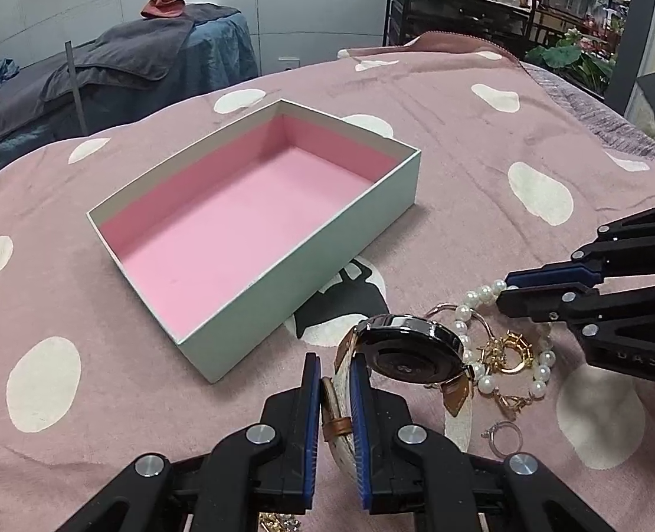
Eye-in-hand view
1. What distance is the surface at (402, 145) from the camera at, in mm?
About 244mm from the camera.
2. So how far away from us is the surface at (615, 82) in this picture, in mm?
It's 1214mm away.
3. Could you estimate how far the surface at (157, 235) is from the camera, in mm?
264mm.
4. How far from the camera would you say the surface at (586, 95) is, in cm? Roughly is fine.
The camera is 47cm from the surface at (586, 95).
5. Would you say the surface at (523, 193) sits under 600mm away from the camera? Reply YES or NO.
YES
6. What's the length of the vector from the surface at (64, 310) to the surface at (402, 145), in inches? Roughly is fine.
It comes to 11in.
